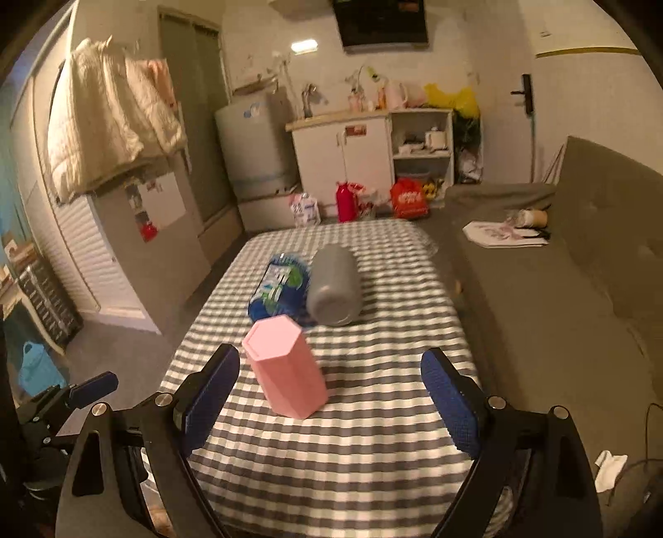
Is the camera more than 250 millimeters away from the spot located at (279, 285)? (yes/no) Answer: Yes
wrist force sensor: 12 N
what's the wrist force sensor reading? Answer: The wrist force sensor reads 12 N.
which one closer to camera, the cup located at (286, 368) or point (204, 104)? Answer: The cup located at (286, 368), it seems.
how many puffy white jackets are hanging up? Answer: just one
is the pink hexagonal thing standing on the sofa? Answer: No, it's on the checkered tablecloth.
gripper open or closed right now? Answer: open
